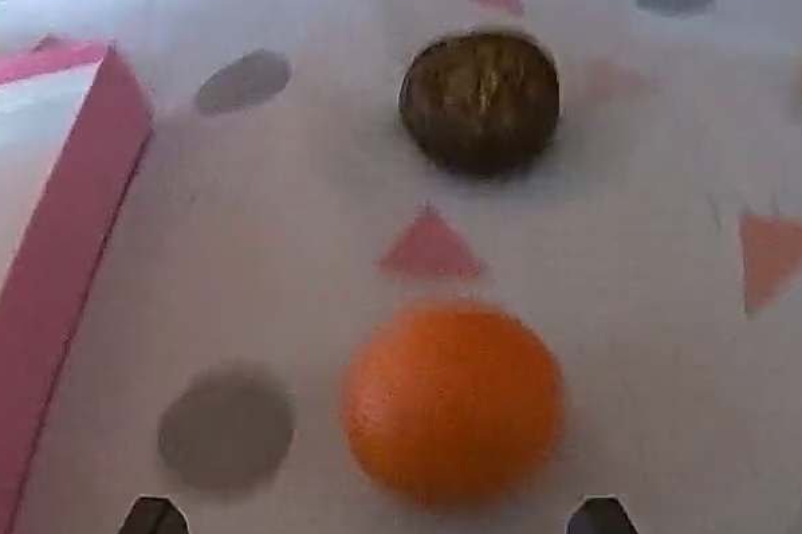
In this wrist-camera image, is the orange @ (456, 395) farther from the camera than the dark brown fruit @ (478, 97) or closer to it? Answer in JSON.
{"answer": "closer"}
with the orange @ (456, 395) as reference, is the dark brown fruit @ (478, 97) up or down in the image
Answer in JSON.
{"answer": "up"}
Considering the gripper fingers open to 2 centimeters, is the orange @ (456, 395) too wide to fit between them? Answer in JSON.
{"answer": true}
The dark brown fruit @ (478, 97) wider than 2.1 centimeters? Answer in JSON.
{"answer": true}
